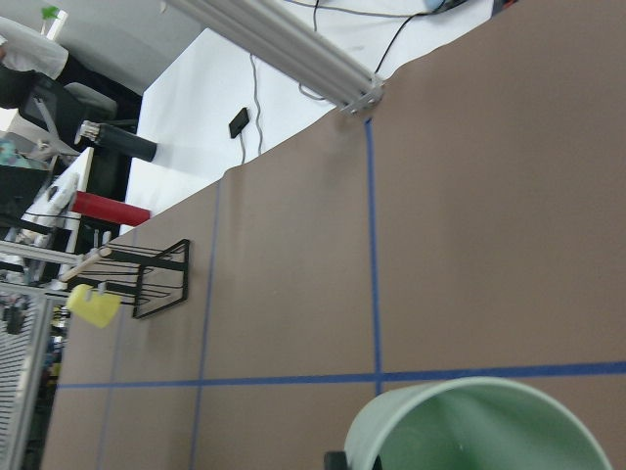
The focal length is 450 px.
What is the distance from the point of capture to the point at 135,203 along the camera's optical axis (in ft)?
5.048

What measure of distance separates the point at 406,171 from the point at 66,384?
1.230 metres

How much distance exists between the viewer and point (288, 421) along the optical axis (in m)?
0.634

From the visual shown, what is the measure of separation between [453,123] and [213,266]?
0.527 m

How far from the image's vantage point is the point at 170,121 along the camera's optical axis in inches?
58.34

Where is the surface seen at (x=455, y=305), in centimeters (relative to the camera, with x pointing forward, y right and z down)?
(49.2, 15.5, 7.8)

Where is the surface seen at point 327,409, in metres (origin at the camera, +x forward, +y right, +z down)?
(0.588, 0.018, 0.230)

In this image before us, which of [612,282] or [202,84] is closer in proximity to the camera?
[612,282]

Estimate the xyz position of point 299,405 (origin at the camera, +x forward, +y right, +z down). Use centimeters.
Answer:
(62.4, -1.9, 23.8)

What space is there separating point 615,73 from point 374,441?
43.6 centimetres

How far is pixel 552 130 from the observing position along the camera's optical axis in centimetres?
45.8

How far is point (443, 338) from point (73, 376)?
118.0 centimetres

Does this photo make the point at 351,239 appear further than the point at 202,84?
No

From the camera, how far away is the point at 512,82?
1.651ft

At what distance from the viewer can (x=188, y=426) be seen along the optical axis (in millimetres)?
808

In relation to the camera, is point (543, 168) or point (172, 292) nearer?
point (543, 168)

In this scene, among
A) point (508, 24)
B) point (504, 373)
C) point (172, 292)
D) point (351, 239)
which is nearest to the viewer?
point (504, 373)

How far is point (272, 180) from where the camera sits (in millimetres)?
799

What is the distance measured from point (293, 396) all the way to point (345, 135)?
0.388 metres

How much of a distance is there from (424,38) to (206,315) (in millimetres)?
625

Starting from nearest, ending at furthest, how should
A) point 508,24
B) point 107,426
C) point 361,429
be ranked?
point 361,429 < point 508,24 < point 107,426

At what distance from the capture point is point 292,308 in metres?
0.683

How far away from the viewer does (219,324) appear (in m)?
0.813
